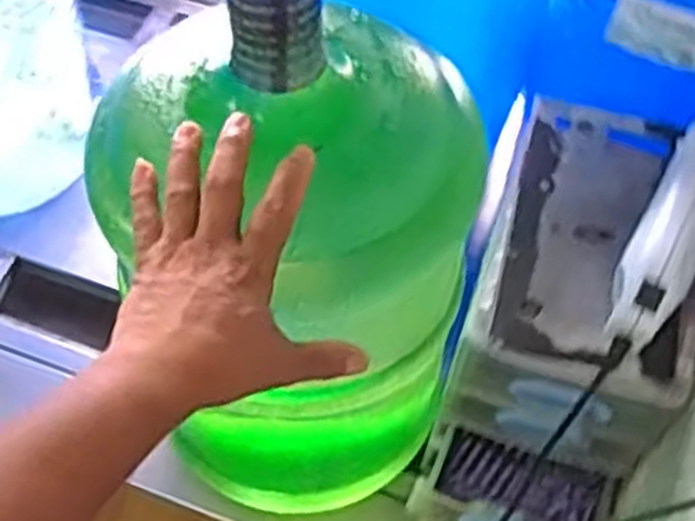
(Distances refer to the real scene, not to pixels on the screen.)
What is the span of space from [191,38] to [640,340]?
0.36m

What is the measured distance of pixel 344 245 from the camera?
0.54 m

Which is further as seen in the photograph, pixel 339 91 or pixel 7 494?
pixel 339 91

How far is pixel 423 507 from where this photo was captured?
0.76m

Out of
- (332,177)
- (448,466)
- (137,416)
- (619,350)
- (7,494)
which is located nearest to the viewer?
(7,494)

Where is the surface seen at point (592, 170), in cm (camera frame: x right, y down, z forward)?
(18.2, -6.6, 74.2)

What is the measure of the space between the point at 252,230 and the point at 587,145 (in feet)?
1.15

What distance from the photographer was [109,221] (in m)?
0.58

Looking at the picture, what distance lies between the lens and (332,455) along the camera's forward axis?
2.540 feet

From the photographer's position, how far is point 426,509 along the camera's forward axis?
2.507 feet

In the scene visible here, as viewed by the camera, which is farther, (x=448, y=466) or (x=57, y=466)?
(x=448, y=466)

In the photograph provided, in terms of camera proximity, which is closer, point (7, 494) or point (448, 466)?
point (7, 494)

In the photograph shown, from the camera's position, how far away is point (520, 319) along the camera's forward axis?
66.1cm

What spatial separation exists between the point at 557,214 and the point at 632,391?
146mm

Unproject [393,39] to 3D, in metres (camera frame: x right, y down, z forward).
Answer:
(0.028, -0.140, 0.625)

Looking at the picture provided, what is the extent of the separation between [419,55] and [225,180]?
17.8 centimetres

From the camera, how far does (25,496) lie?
0.39 metres

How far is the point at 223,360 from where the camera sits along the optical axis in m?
0.49

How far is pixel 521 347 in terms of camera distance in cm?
64.9

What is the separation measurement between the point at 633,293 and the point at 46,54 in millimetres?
621

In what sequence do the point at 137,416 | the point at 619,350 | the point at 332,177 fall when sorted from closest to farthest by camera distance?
the point at 137,416, the point at 332,177, the point at 619,350

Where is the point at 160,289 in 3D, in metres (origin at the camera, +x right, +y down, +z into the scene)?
(-0.100, 0.015, 0.504)

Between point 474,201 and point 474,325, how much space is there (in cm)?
10.1
